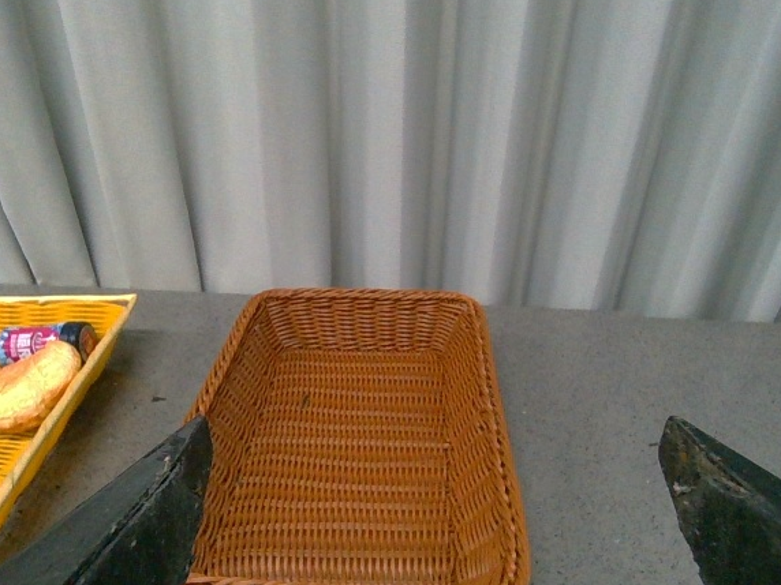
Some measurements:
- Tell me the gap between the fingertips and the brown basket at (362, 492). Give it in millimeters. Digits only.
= 343
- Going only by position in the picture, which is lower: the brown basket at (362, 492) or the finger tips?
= the brown basket at (362, 492)
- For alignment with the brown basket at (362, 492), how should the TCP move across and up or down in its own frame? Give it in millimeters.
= 22 to the left, 265 down
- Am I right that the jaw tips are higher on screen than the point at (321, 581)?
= yes
